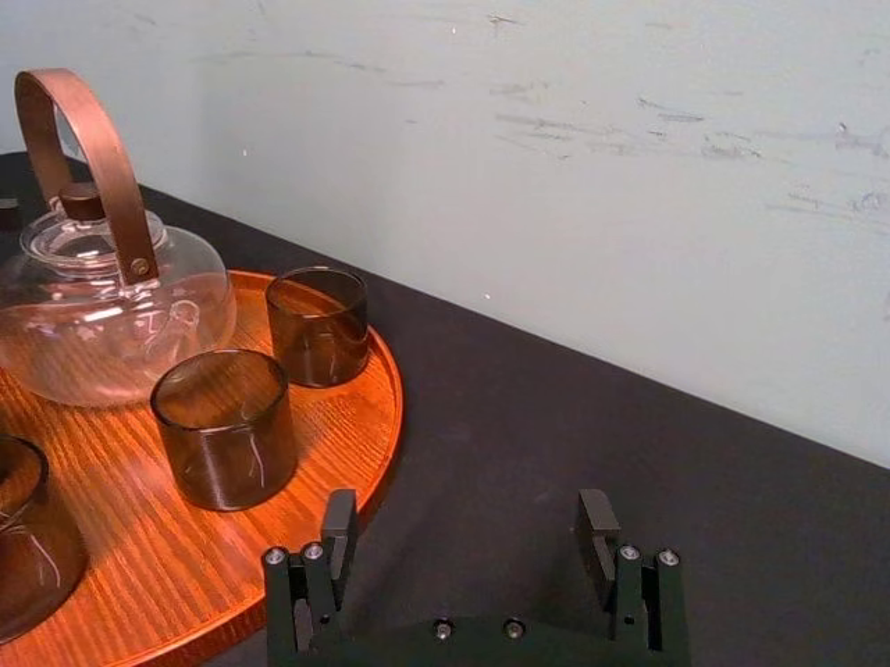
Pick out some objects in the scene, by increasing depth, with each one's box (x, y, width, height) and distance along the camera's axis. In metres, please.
1. round wooden tray: [0, 271, 403, 396], 0.252 m
2. clear glass teapot: [0, 69, 235, 338], 0.308 m
3. brown glass cup: [150, 350, 148, 161], 0.323 m
4. brown glass cup: [266, 267, 103, 121], 0.344 m

